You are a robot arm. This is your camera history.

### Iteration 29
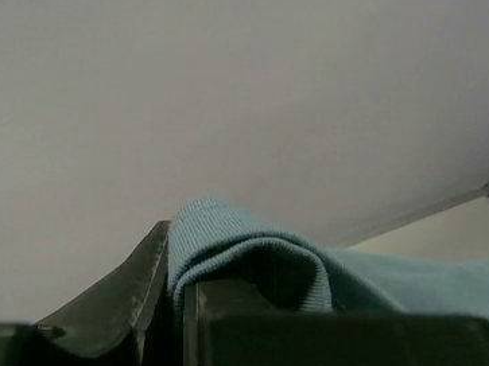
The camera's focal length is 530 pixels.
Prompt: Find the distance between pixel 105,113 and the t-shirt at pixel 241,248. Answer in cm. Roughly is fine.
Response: 49 cm.

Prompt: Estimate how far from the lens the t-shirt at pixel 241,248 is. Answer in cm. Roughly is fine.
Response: 10 cm.

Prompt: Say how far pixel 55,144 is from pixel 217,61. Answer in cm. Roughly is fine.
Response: 20 cm.

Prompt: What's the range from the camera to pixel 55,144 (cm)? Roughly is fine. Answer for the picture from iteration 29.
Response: 55 cm.


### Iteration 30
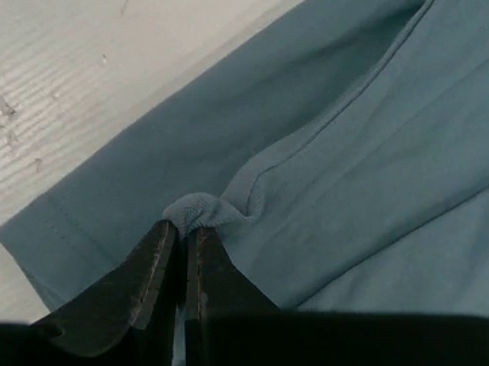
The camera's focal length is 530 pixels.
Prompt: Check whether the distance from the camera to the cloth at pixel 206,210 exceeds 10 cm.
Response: Yes.


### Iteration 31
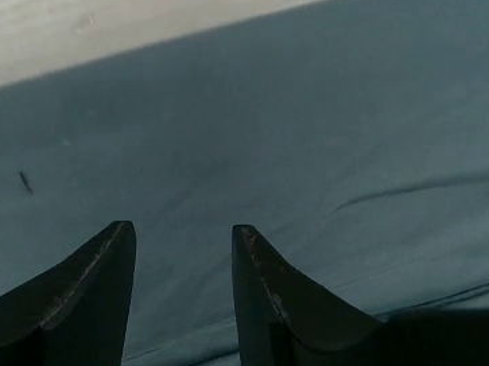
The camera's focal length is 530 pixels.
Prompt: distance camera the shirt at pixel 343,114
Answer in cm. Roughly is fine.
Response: 20 cm.

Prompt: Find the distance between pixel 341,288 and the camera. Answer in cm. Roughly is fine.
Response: 22 cm.

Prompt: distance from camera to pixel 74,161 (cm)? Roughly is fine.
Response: 18 cm.


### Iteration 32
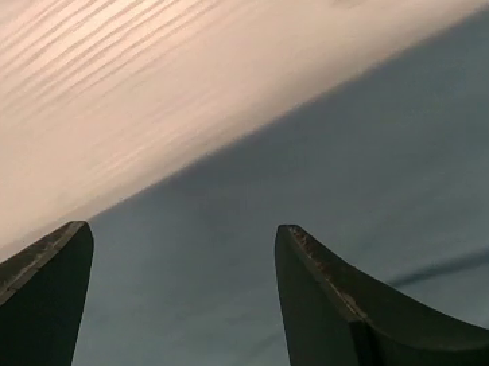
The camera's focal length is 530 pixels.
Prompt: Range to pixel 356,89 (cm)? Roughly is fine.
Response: 19 cm.


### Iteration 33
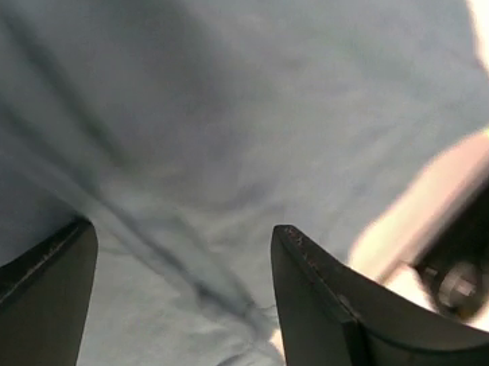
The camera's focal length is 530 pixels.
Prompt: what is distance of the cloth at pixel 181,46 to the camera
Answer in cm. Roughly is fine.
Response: 14 cm.

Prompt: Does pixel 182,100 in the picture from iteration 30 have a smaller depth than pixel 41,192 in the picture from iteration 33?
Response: No.

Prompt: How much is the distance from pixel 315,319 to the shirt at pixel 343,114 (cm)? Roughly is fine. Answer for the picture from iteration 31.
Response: 13 cm.

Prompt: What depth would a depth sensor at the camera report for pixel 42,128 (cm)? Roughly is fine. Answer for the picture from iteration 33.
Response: 12 cm.

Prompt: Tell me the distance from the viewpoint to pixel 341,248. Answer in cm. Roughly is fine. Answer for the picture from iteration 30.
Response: 22 cm.

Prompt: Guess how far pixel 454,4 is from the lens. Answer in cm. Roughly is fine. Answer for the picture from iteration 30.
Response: 23 cm.

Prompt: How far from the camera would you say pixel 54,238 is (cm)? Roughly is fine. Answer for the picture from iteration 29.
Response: 63 cm.

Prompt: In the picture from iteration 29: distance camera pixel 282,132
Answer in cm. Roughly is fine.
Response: 70 cm.

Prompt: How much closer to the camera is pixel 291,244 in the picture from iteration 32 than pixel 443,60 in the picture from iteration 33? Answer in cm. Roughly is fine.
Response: 9 cm.

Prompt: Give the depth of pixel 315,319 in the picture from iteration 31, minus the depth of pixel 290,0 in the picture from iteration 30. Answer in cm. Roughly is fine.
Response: -14 cm.

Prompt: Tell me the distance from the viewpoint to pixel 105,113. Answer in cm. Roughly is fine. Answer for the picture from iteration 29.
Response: 56 cm.

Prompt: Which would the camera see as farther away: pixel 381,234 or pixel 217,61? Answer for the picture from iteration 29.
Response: Pixel 381,234.

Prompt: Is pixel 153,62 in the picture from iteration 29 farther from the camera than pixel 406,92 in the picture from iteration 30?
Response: Yes.

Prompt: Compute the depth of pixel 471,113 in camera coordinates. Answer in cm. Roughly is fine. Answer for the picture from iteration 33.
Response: 25 cm.

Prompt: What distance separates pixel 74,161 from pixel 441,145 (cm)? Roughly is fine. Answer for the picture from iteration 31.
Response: 14 cm.

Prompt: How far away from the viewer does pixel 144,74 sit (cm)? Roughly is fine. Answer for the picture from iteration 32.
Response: 19 cm.

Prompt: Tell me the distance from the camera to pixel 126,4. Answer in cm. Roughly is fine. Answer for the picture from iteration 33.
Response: 12 cm.

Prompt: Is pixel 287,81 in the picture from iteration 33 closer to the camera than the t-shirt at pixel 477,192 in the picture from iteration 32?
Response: Yes.

